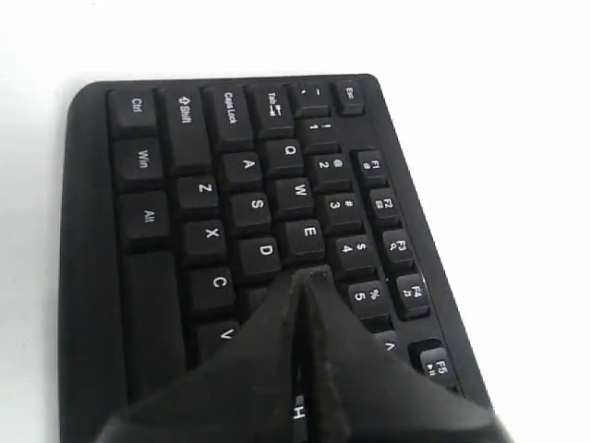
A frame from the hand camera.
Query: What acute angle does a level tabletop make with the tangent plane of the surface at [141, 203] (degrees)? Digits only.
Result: 4
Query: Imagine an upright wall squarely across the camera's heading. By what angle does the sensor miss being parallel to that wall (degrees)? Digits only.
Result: 64
